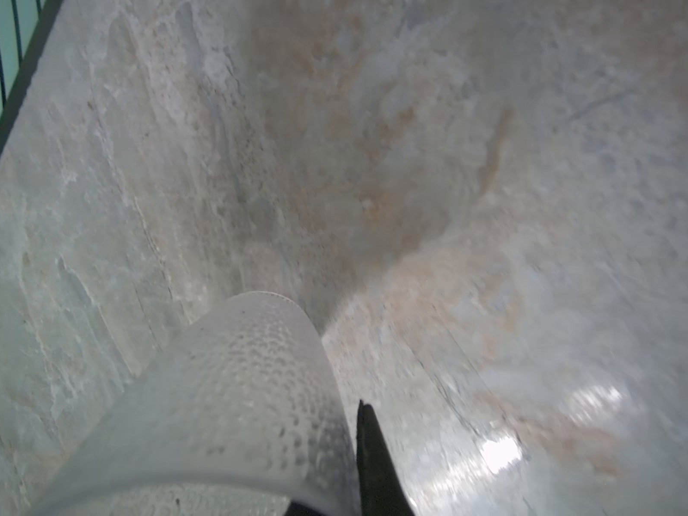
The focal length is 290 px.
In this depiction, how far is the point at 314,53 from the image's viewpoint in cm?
12.1

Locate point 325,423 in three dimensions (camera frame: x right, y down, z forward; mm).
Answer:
(-4, 38, 72)

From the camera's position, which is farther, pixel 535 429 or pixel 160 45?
pixel 160 45

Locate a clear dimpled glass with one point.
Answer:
[234,403]

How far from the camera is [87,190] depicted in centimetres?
17.0

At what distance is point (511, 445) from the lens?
0.407 ft

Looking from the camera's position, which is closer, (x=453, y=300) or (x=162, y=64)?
(x=453, y=300)

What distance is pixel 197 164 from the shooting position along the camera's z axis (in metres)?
0.15

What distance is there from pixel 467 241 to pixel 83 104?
0.21 m

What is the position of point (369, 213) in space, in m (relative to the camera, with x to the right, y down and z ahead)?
(0.011, -0.018, 0.125)

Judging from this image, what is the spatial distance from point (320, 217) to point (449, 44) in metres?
0.08

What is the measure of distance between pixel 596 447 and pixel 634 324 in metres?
0.05

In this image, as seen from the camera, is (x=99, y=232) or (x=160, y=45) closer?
(x=160, y=45)

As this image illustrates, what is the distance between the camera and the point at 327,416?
7.5 cm

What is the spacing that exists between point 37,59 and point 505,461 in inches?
12.27

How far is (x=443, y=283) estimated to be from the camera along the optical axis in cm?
12.1

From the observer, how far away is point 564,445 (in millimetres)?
118

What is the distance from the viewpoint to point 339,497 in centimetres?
6.1
